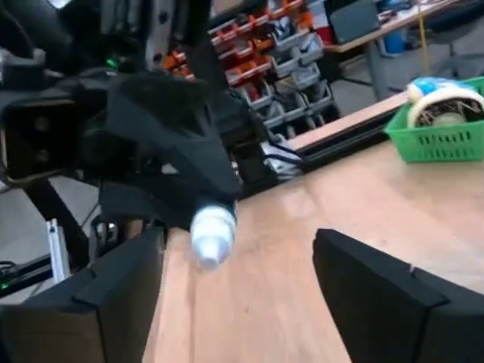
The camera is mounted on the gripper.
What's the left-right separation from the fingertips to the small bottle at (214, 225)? 0.007 m left
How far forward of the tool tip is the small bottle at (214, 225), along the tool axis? 0.014 m
